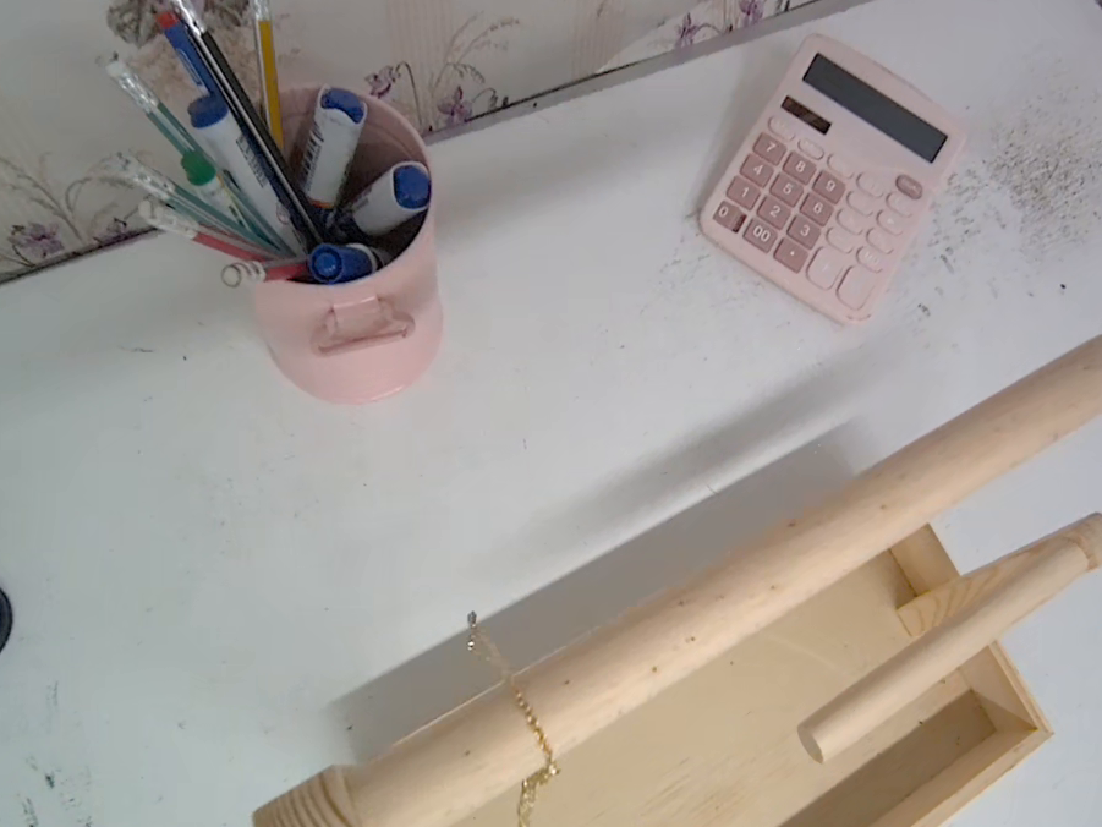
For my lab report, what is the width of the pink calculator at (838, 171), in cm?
12.1 centimeters

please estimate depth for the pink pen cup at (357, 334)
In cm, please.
36.5 centimeters

